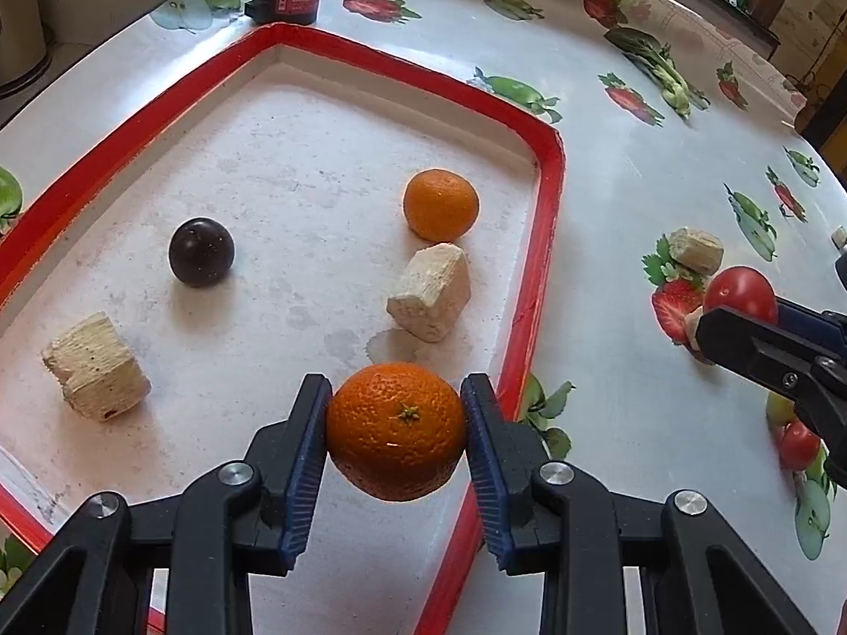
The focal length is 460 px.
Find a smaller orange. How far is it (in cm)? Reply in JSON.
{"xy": [439, 198], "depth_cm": 20.1}
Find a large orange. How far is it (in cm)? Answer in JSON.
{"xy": [394, 419], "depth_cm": 10.0}
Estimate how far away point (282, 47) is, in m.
0.279
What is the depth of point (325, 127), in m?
0.254
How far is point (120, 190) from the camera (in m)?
0.195
